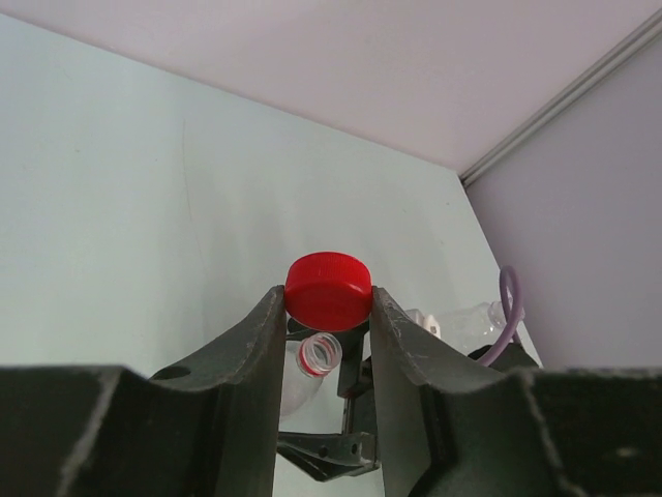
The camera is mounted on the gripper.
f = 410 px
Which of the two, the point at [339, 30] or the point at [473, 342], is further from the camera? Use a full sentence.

Of the pair the point at [339, 30] and the point at [473, 342], the one farther out is the point at [339, 30].

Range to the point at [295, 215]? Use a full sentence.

The point at [295, 215] sits 617 millimeters from the camera.

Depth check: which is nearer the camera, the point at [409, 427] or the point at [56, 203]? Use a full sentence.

Of the point at [56, 203] and the point at [409, 427], the one nearer the lens is the point at [409, 427].

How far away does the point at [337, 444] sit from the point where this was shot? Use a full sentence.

Along the camera's viewing axis, the point at [337, 444] is 311 millimeters out.

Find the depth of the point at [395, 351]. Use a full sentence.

Seen from the camera, the point at [395, 351] lies at a depth of 92 millimeters.

